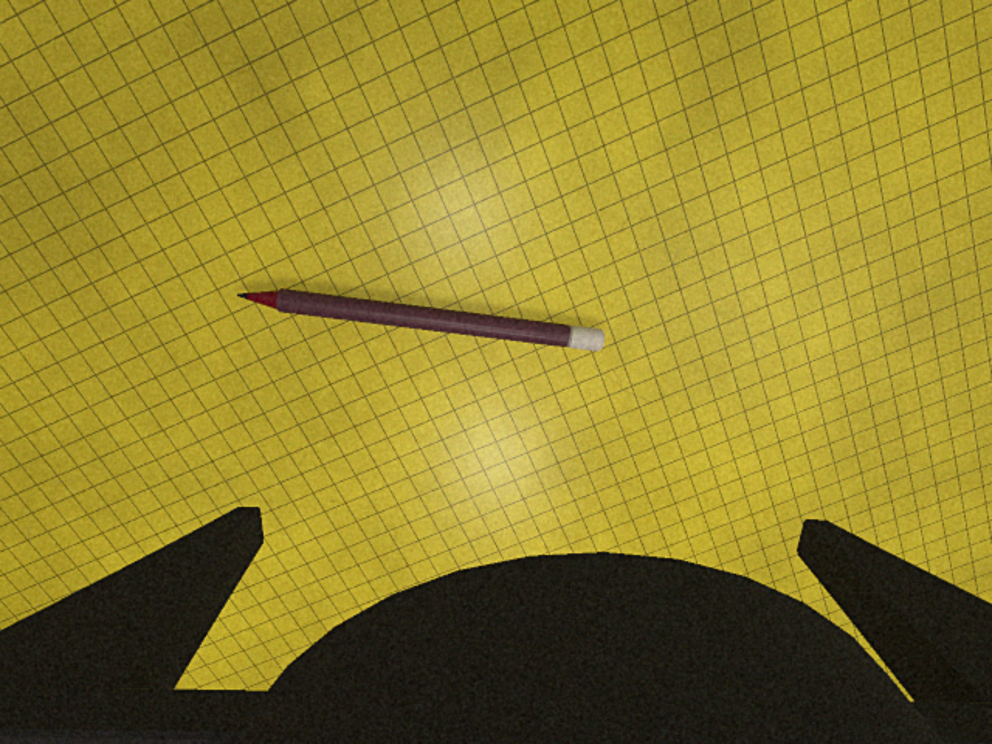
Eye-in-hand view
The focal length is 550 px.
The left-right offset of the spot at pixel column 259, row 321 with respect to the end effector is 94 mm to the left.
Distance from the fingertips to the spot at pixel column 378, row 152: 141 mm.
The gripper is lined up with the pen once it moves 30 mm to the left and 18 mm up.
The in-plane displacement between the gripper axis and the spot at pixel column 981, row 251 amounts to 177 mm to the right and 40 mm up.
The along-axis distance from the fingertips to the pen works out to 103 mm.
